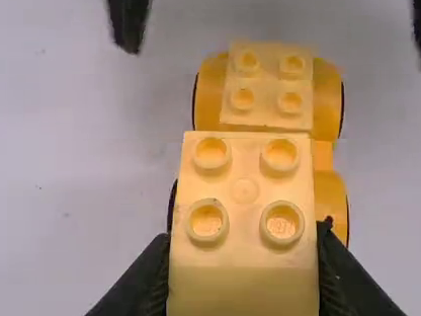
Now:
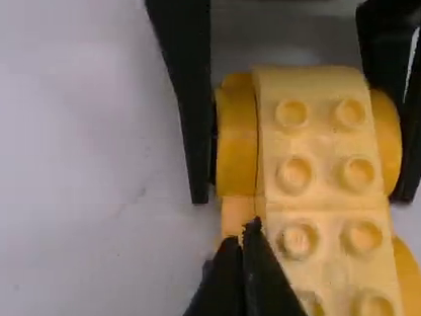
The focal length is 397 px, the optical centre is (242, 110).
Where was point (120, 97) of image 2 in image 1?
[153, 94]
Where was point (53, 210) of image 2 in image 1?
[101, 174]
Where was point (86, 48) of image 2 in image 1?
[128, 61]
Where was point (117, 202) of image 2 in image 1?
[149, 168]
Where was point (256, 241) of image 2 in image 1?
on the gripper
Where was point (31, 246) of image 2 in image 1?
[84, 199]
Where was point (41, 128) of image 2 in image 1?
[95, 117]
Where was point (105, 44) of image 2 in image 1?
[143, 58]
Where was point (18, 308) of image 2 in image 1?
[73, 243]
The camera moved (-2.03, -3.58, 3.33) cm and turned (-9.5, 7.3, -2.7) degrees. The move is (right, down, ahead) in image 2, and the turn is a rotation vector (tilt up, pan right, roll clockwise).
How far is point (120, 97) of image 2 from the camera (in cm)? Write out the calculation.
In image 1: (153, 94)
Lens distortion: small
Without the rotation = (153, 94) rotated by (9.5, -7.3, 2.7) degrees = (98, 19)
Shift in y = 19 - 97 = -78 px
Pixels from centre = 19 - 110 = -91 px
Depth = (focal length * move down - pixels from centre * move ahead) / shift = (397 * (-3.58) - (-91) * 3.33) / (-78) = (-1421.26 - (-303.03)) / (-78) = -1118.23 / (-78) = 14.3 cm
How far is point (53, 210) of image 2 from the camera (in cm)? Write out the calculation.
In image 1: (101, 174)
Lens distortion: small
Without the rotation = (101, 174) rotated by (9.5, -7.3, 2.7) degrees = (42, 101)
Shift in y = 101 - 210 = -109 px
Pixels from centre = 101 - 110 = -9 px
Depth = (focal length * move down - pixels from centre * move ahead) / shift = (397 * (-3.58) - (-9) * 3.33) / (-109) = (-1421.26 - (-29.97)) / (-109) = -1391.29 / (-109) = 12.8 cm
